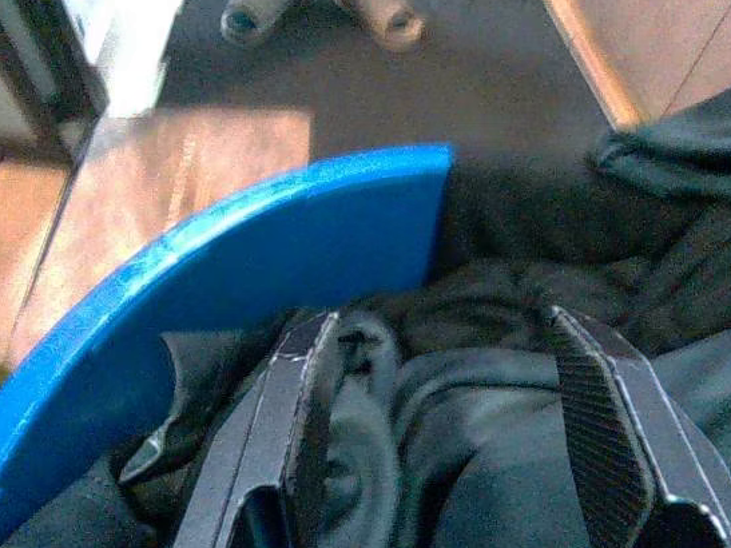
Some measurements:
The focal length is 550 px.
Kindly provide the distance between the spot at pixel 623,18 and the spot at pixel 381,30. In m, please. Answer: A straight line from the spot at pixel 623,18 to the spot at pixel 381,30 would be 0.464 metres long.
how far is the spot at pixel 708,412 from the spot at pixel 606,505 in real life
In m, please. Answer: The spot at pixel 606,505 and the spot at pixel 708,412 are 0.064 metres apart.
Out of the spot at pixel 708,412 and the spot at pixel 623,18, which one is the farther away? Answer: Of the pair the spot at pixel 708,412 and the spot at pixel 623,18, the one farther out is the spot at pixel 623,18.
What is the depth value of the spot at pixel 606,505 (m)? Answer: The estimated depth of the spot at pixel 606,505 from the camera is 0.080 metres.
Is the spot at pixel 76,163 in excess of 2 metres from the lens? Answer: no
